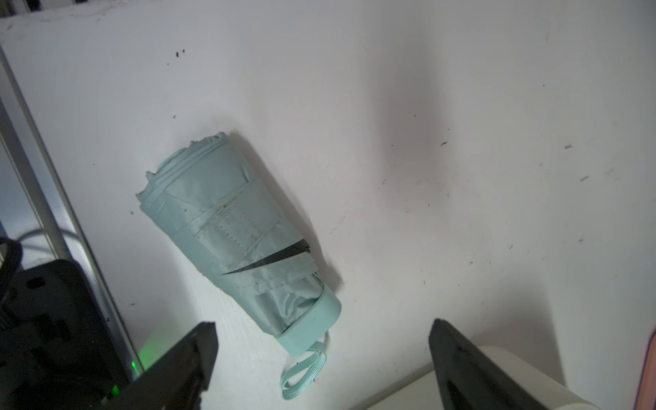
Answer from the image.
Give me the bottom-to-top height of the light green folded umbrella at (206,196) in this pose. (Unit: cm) 4.1
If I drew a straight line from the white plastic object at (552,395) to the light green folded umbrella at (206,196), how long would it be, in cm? 27.8
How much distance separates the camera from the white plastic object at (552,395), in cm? 16.8
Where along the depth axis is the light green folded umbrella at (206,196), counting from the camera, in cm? 14.3
